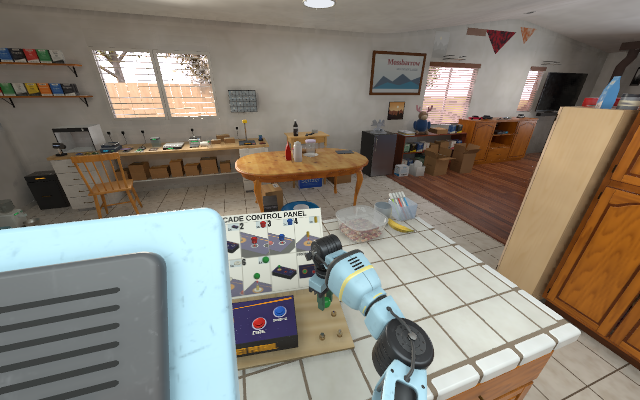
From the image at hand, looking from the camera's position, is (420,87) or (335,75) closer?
(335,75)

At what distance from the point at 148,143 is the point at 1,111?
1.649 meters

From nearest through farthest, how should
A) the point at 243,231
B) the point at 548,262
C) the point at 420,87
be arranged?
the point at 243,231, the point at 548,262, the point at 420,87

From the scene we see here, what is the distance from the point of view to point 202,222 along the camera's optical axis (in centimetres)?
26.3

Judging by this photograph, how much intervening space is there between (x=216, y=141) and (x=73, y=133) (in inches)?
75.87

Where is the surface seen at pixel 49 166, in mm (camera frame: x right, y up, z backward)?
(-4011, 497, -3616)

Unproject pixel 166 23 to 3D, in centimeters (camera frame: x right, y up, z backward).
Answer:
(-213.3, 245.2, -338.7)

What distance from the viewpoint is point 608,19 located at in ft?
14.976

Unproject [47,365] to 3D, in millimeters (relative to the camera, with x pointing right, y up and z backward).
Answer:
(-213, -129, -191)

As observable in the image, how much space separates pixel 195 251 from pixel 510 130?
7.401 m

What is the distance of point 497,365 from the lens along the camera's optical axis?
0.687 metres

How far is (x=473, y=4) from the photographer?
2.814 metres

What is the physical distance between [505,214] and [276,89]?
4048mm

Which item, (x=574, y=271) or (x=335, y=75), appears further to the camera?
(x=335, y=75)

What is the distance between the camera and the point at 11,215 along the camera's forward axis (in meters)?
2.970

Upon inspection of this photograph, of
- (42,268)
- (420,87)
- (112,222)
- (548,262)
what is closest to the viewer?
(42,268)

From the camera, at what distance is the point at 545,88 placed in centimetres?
591.4

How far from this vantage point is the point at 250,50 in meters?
3.820

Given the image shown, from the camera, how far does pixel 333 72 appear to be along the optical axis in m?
4.339

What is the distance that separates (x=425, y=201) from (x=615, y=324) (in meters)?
2.430

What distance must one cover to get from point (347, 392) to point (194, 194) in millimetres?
4083

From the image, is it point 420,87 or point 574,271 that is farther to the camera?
point 420,87

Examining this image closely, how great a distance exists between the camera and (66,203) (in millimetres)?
3568
